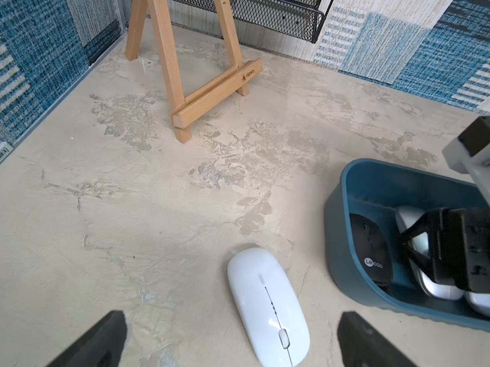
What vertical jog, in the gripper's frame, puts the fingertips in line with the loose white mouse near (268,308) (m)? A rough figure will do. It's 0.10 m down.
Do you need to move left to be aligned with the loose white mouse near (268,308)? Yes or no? no
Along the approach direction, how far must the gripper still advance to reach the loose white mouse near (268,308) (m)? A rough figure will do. Around 0.08 m forward.
